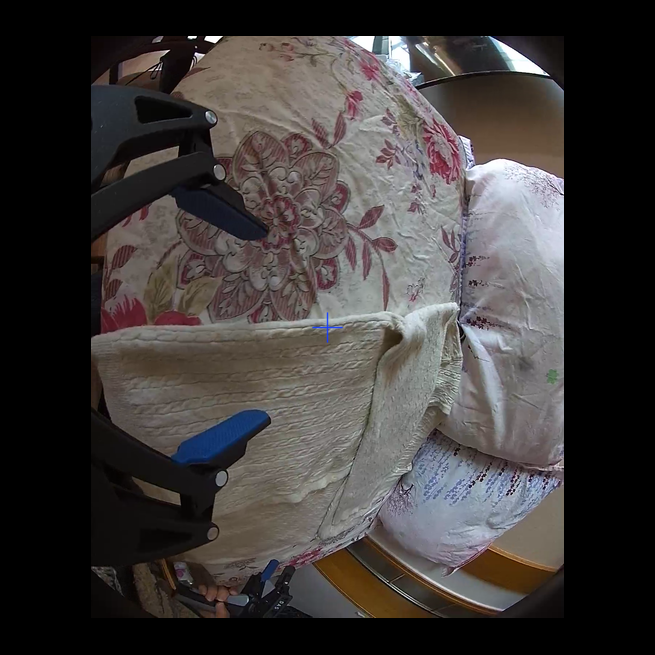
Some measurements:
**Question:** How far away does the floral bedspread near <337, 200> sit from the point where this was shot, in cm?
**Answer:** 16.2 cm

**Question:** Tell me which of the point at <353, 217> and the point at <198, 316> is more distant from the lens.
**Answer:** the point at <353, 217>

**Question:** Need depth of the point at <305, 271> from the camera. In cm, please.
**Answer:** 16.1 cm

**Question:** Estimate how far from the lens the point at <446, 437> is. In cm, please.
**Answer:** 37.6 cm

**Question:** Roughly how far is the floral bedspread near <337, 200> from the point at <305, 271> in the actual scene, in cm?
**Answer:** 6.7 cm

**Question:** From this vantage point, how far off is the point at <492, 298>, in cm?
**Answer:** 26.8 cm

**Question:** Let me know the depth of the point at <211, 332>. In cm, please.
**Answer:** 12.2 cm

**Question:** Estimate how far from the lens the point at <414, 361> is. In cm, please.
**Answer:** 25.8 cm

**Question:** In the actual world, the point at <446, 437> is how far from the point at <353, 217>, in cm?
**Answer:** 44.7 cm

